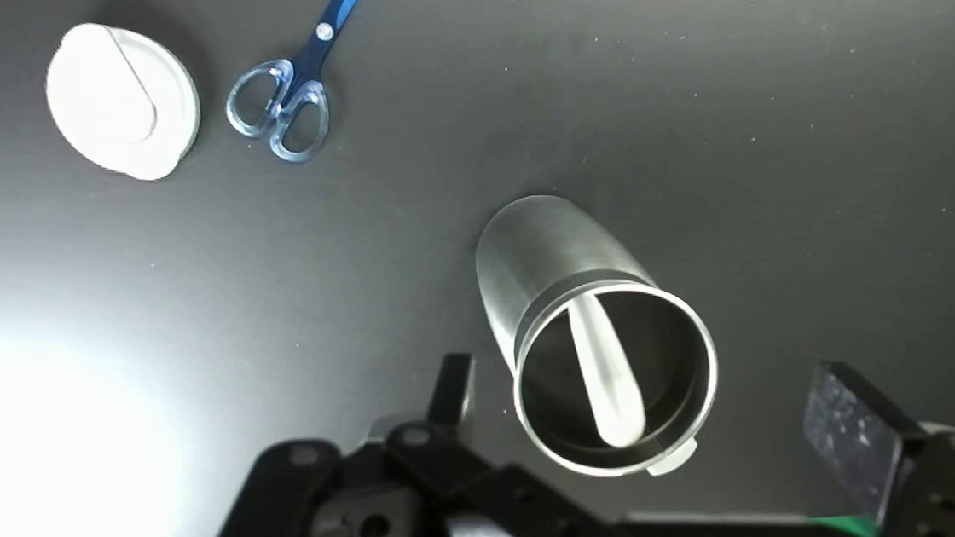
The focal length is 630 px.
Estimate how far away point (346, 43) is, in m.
0.412
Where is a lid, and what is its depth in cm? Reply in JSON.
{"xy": [119, 86], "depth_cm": 38.9}
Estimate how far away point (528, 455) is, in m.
0.525
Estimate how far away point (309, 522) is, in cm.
9.3
